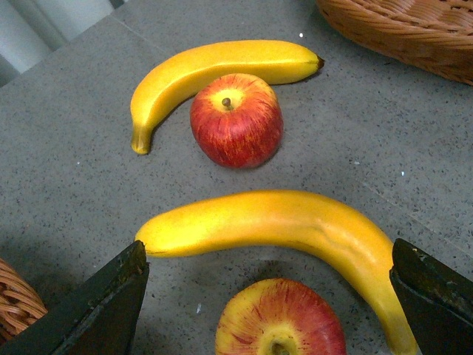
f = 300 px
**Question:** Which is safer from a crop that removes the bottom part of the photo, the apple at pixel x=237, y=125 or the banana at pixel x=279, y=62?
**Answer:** The banana

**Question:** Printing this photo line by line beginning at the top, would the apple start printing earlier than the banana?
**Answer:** No

